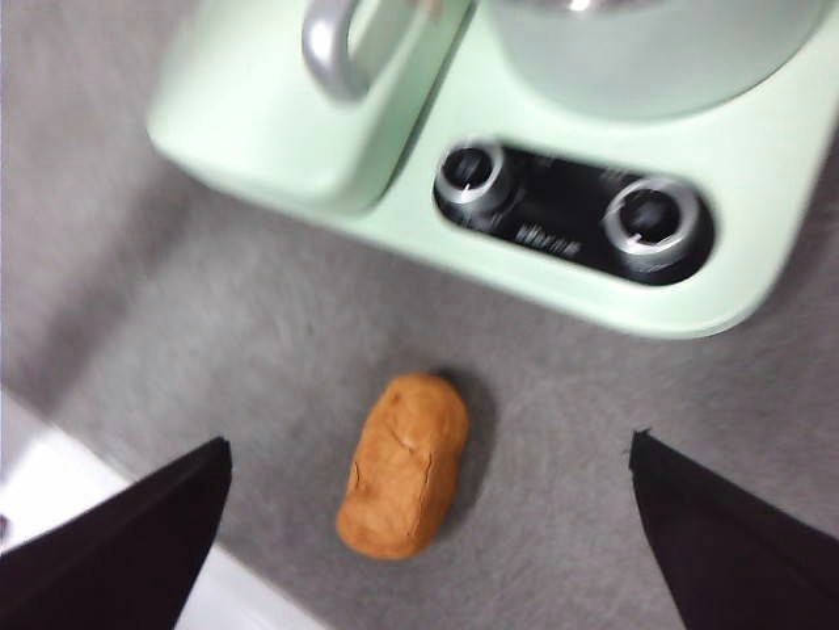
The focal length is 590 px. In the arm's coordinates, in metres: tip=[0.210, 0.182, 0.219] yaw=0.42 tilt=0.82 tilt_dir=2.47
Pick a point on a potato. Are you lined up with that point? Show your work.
Potato: at (405, 463)
Where the gripper would land if lowered vertically: (605, 493)
Offset right in the image ~ -0.083 m
Offset up in the image ~ 0.012 m
Image right, in the arm's axes = (cos(yaw), sin(yaw)) = (cos(0.42), sin(0.42)) = (0.913, 0.408)
Image up, in the arm's axes = (-sin(yaw), cos(yaw)) = (-0.408, 0.913)
Move = offset right * image right + offset up * image up = -0.083 * (0.913, 0.408) + 0.012 * (-0.408, 0.913) = (-0.081, -0.023) m
Goal = tip + move = (0.210, 0.182) + (-0.081, -0.023) = (0.129, 0.159) m
Distance to move = sqrt((-0.081)**2 + (-0.023)**2) = 0.084 m
Lined up (within 0.02 m)? 0.084 >= 0.02, so no
